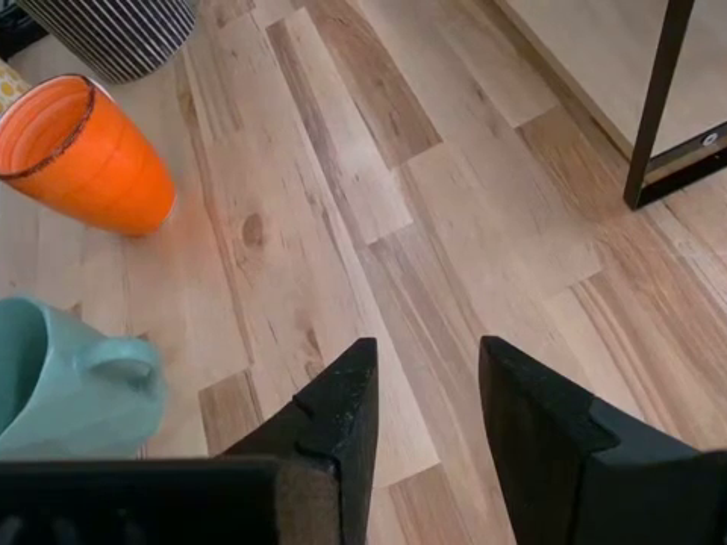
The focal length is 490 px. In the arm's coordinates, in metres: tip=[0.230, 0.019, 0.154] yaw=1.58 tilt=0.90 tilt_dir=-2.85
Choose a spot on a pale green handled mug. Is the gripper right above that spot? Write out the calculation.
Pale green handled mug: pixel (41, 391)
Spot straight below the gripper: (516, 457)
Offset right in the picture ≈ -0.209 m
Offset up in the picture ≈ 0.025 m
Picture right, in the arm's axes = (cos(yaw), sin(yaw)) = (cos(1.58), sin(1.58)) = (-0.009, 1.000)
Picture up, in the arm's axes = (-sin(yaw), cos(yaw)) = (-1.000, -0.009)
Move = offset right × picture right + offset up × picture up = -0.209 × (-0.009, 1.000) + 0.025 × (-1.000, -0.009) = (-0.023, -0.209) m
Goal = tip + move = (0.230, 0.019) + (-0.023, -0.209) = (0.207, -0.190) m
Distance to move = √((-0.023)² + (-0.209)²) = 0.210 m
Lined up (within 0.02 m)? 0.210 ≥ 0.02, so no
